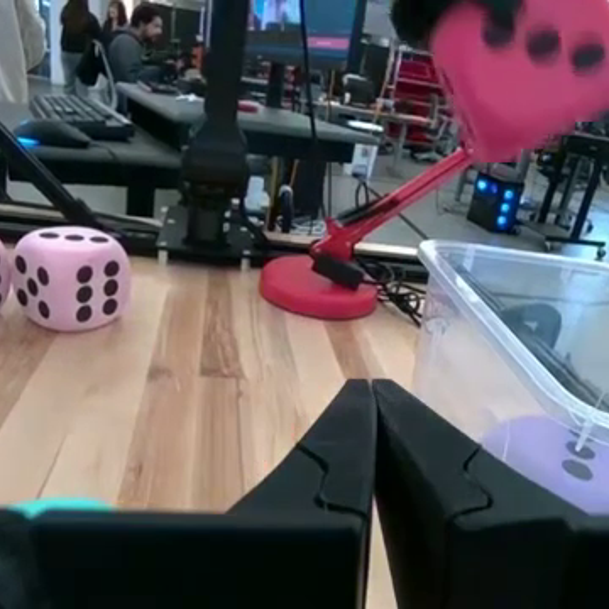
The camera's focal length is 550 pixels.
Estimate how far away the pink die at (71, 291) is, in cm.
52.3
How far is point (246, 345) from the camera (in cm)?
54.4
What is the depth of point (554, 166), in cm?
460.9
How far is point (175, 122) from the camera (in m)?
1.07
